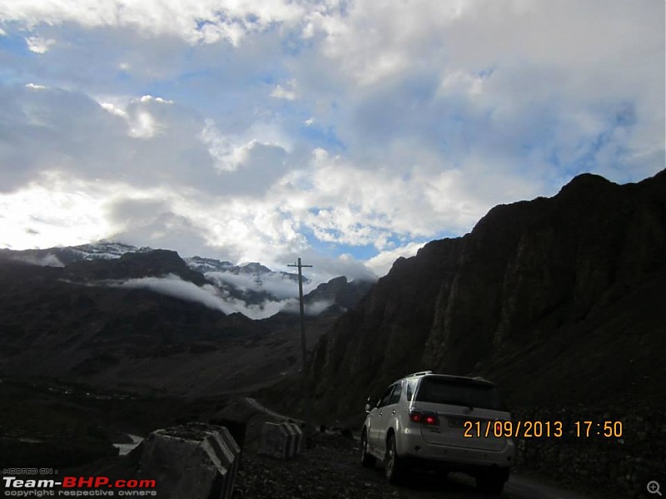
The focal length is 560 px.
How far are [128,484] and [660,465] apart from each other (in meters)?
11.0

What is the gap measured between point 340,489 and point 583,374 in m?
16.2

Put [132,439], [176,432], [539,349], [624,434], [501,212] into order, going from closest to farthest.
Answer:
1. [176,432]
2. [624,434]
3. [539,349]
4. [501,212]
5. [132,439]

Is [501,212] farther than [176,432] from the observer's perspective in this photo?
Yes

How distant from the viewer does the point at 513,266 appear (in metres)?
46.9

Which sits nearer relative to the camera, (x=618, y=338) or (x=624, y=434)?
(x=624, y=434)

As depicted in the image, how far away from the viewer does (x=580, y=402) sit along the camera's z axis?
19.4m

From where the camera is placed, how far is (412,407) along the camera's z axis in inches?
401

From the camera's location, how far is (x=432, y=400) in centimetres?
1025

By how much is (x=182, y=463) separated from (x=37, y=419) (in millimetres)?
70037

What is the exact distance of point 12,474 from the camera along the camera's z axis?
33.2ft

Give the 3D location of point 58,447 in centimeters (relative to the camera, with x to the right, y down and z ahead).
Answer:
(-1776, 1285, 3631)

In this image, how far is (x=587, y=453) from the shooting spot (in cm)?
1473

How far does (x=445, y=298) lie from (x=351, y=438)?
26696 millimetres

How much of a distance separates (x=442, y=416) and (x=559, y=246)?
37.4 metres

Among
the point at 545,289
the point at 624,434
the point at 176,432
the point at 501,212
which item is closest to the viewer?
the point at 176,432

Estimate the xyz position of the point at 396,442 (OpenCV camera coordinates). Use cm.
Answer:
(119, 363, 1052)

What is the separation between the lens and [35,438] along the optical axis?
46969 mm

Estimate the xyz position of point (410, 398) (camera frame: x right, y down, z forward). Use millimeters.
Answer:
(1469, 2820, 10586)

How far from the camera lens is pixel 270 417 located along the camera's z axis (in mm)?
61500

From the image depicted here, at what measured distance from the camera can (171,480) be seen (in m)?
6.09

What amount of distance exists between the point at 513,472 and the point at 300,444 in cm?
658

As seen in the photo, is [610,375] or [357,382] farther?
[357,382]
